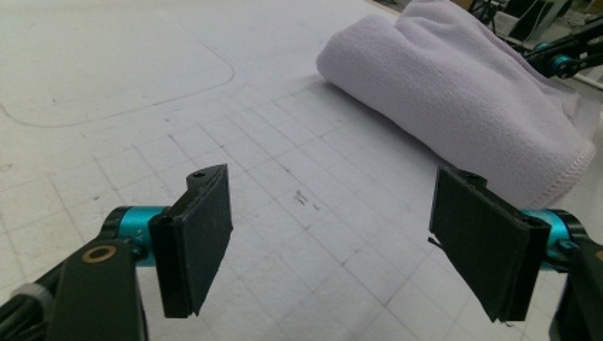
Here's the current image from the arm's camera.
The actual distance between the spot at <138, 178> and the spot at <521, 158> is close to 20.7 cm.
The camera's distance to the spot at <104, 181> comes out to 14.7 cm.
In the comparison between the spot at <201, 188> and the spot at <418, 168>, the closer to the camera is the spot at <201, 188>.
